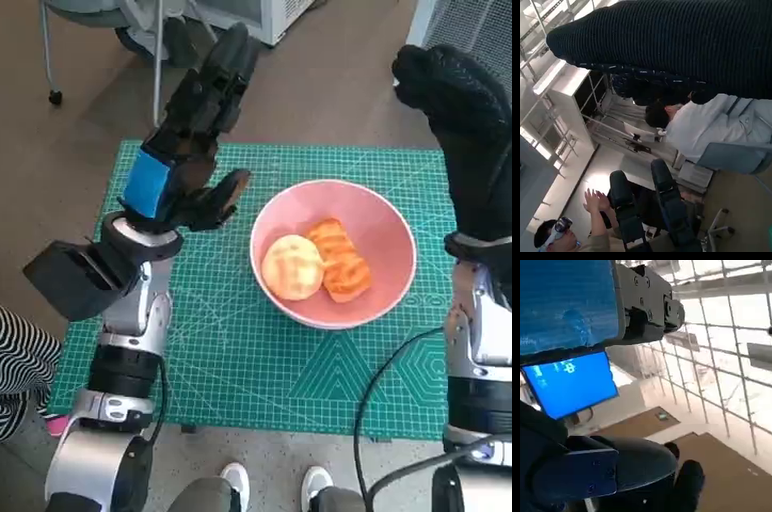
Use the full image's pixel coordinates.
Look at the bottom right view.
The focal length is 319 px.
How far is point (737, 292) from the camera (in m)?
3.105
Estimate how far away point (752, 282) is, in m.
2.883
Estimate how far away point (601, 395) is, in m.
1.413
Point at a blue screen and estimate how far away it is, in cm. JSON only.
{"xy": [569, 383], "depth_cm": 133.7}
